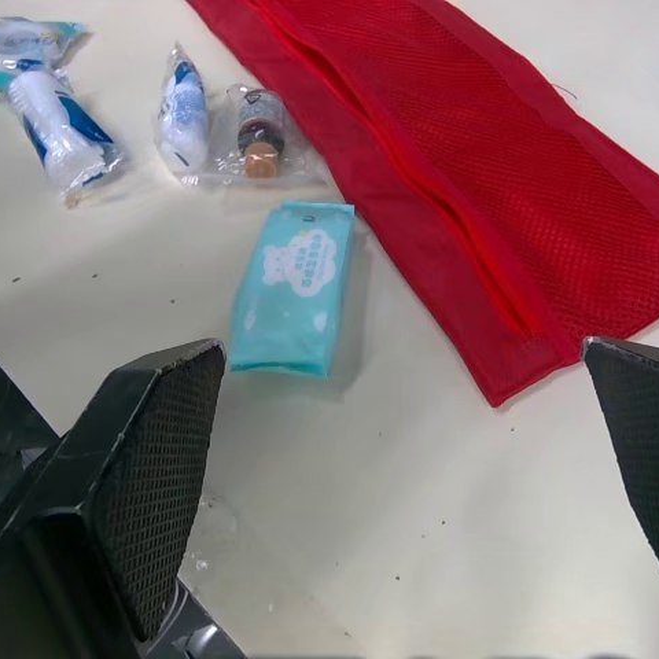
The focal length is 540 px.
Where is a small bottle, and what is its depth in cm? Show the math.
Position in the image: (260, 109)
Edges: (238, 133), (283, 133)
Size in pixels = 283 - 238 = 45 px
True size ≈ 2.7 cm
Distance = focal length * true size / size in pixels = 540 * 2.7 / 45 = 32.4 cm
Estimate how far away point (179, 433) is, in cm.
7.9
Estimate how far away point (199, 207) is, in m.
0.307
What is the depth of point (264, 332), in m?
0.235
